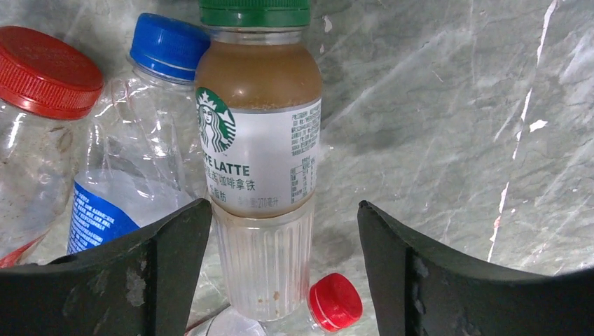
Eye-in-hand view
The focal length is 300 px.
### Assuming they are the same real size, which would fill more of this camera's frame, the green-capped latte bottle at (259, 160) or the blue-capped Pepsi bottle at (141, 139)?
the green-capped latte bottle

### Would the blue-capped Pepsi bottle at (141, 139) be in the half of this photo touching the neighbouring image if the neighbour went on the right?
no

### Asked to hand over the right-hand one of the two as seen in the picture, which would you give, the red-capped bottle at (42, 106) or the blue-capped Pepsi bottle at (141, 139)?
the blue-capped Pepsi bottle

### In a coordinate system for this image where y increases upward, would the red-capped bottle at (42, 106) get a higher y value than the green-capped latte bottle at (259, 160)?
yes

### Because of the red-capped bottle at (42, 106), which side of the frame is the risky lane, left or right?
left

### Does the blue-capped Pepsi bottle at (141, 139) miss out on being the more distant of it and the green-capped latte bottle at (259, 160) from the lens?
no

